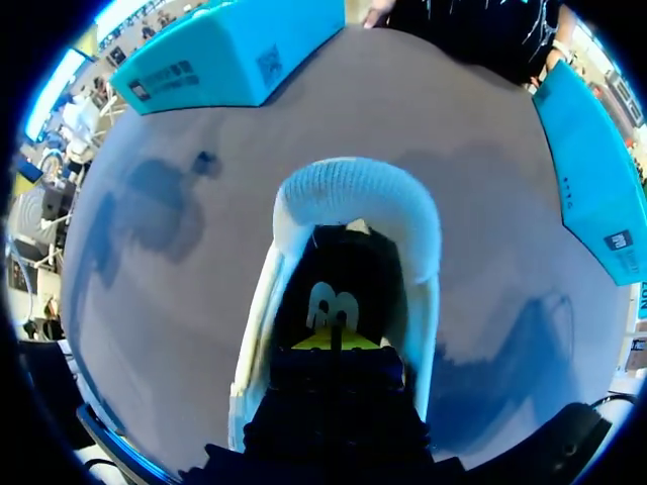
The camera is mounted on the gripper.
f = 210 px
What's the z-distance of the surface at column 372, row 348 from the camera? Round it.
8 cm.
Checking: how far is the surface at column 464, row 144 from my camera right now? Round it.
18 cm, roughly.
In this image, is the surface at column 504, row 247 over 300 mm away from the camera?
nope
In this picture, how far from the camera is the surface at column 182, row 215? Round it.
Its depth is about 17 cm.
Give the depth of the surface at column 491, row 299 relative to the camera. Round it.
About 15 cm from the camera.
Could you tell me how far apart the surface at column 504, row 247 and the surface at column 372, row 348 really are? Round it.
17 cm or so.
